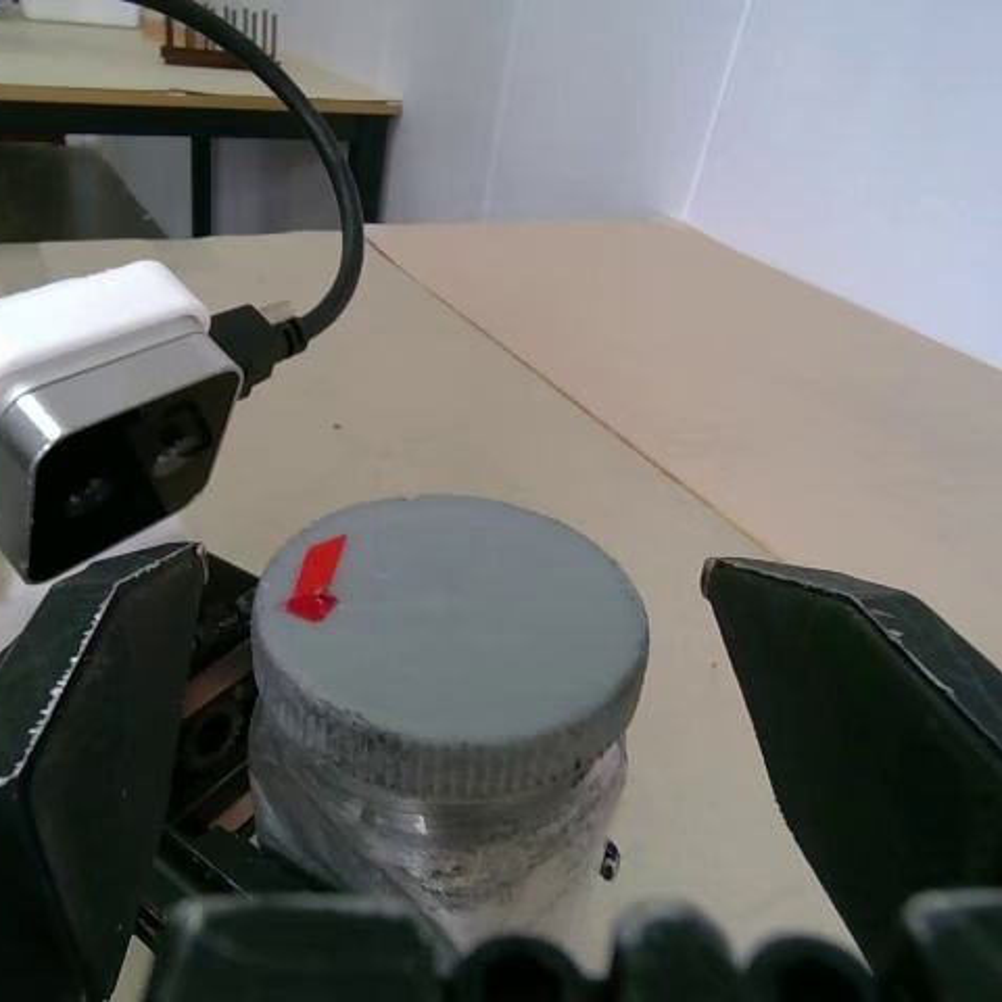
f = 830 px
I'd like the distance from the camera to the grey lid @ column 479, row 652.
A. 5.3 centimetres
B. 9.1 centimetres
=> B
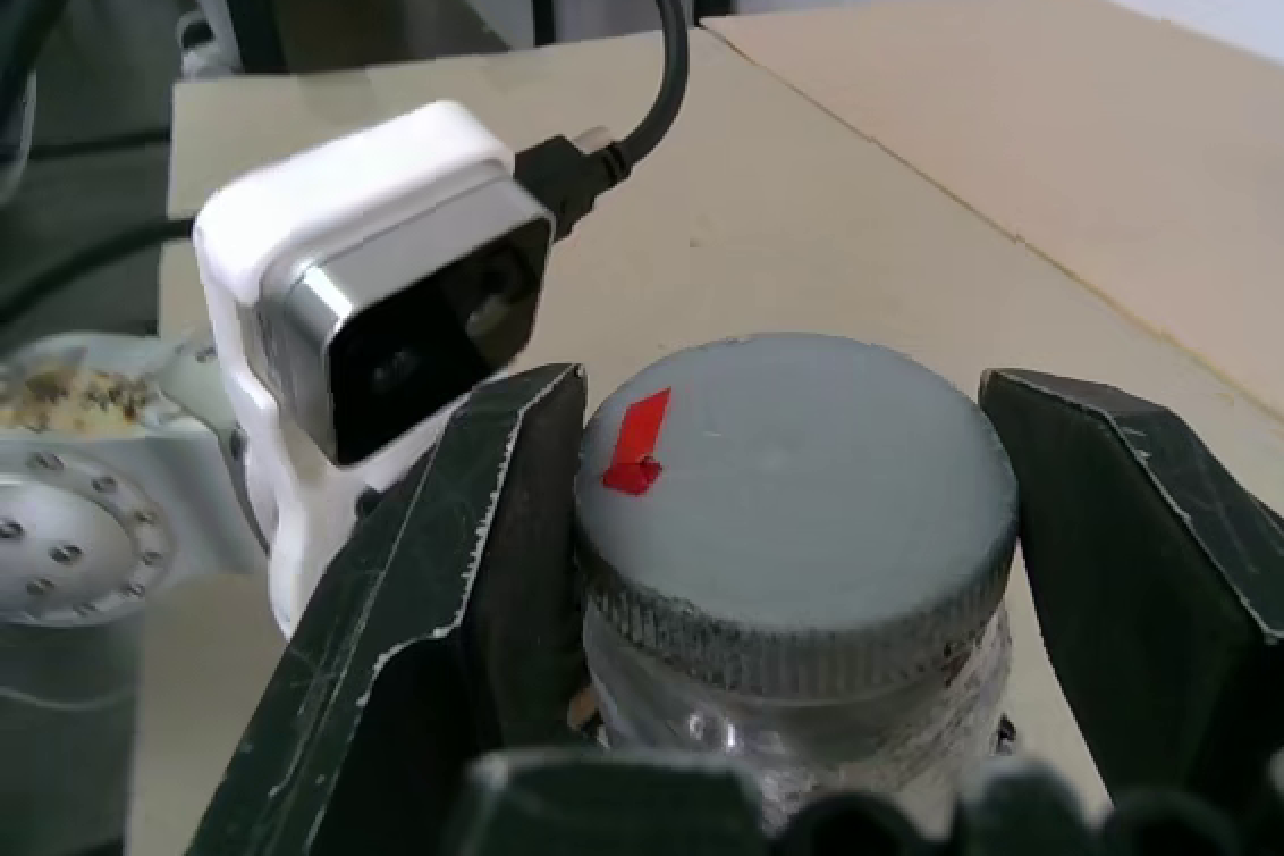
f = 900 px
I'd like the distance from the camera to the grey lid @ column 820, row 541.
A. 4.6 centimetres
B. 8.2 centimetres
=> B
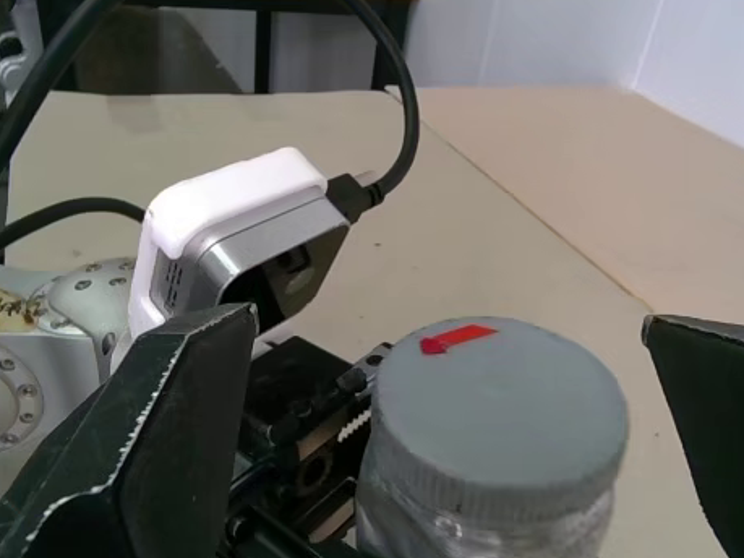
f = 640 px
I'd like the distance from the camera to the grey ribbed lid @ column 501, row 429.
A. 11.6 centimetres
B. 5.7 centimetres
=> A
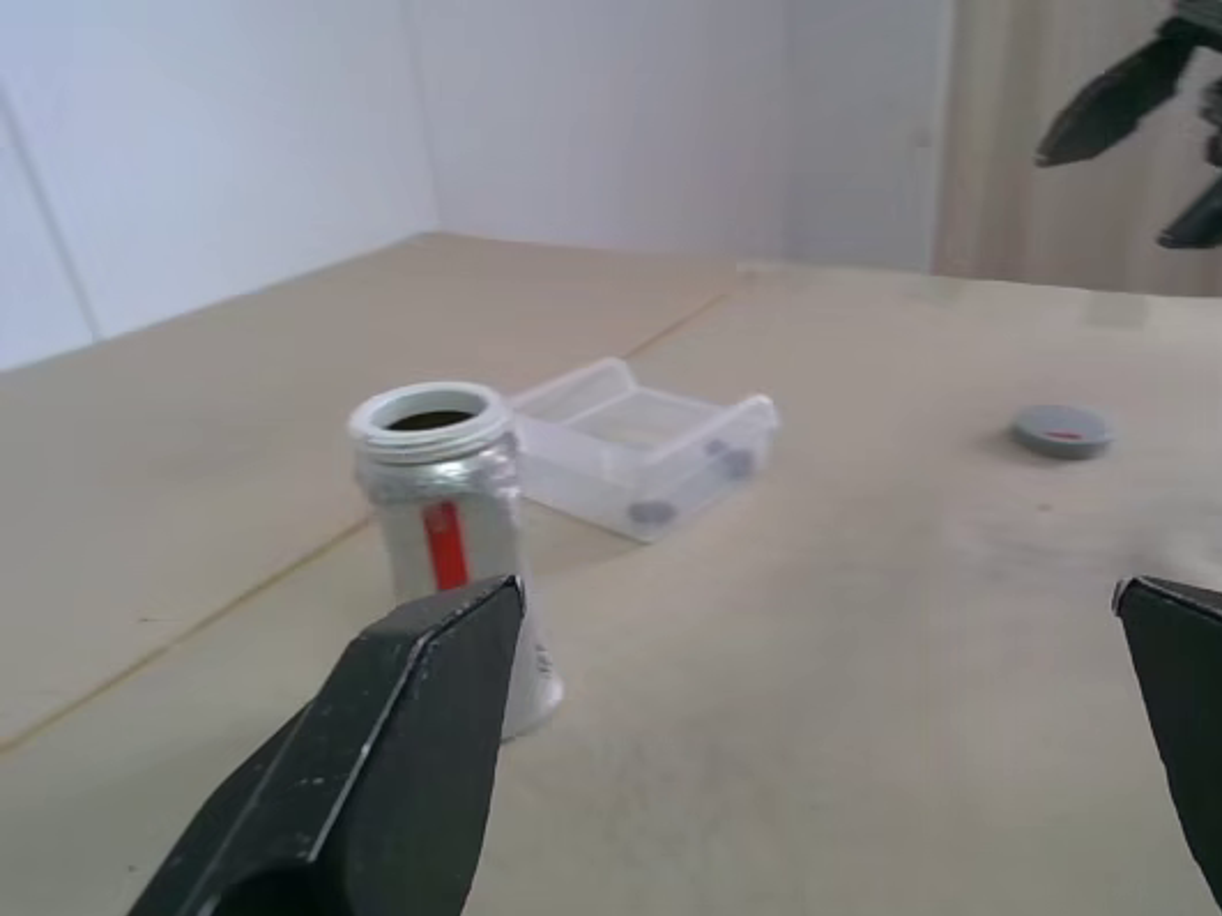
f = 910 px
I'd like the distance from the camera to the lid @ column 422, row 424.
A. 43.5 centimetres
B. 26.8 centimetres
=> B
